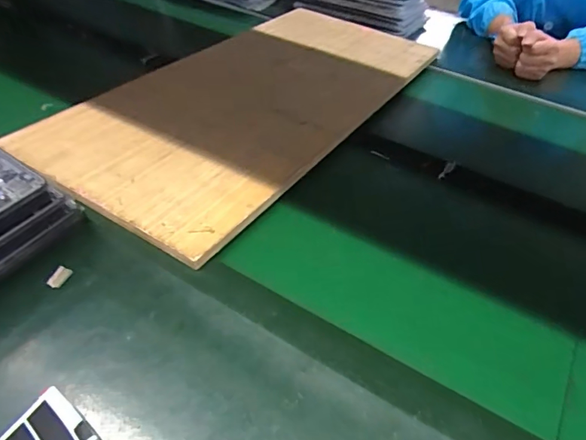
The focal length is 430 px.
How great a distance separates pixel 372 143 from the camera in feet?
2.115

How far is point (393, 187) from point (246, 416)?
0.384 m

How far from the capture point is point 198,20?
101.5 centimetres

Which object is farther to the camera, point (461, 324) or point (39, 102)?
point (39, 102)

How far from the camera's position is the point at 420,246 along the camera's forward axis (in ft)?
2.020

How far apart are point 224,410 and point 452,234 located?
0.404 meters

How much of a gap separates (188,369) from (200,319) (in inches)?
1.85

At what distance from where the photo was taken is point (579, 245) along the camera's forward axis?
0.534m

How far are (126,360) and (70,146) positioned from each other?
0.323 m

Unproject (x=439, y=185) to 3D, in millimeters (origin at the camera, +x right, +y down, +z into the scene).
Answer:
(205, -47, 592)

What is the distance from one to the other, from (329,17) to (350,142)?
44.9 centimetres

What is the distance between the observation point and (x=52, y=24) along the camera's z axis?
94.2 cm

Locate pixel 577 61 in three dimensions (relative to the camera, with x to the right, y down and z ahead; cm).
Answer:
(59.0, -32.6, 89.2)

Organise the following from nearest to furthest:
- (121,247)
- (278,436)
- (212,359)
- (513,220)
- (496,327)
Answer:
(278,436), (212,359), (496,327), (121,247), (513,220)

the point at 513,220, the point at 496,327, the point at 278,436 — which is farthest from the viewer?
the point at 513,220

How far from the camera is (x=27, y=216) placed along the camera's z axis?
0.419 m

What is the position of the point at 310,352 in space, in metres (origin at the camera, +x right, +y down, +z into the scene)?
(0.016, 0.120, 0.380)

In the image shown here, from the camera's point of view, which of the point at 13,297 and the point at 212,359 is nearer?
the point at 212,359

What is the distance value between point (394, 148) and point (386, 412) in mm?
389

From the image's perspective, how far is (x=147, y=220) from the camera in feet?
1.550

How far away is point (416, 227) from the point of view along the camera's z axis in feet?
2.006

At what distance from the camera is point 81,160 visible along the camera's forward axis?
1.807 feet
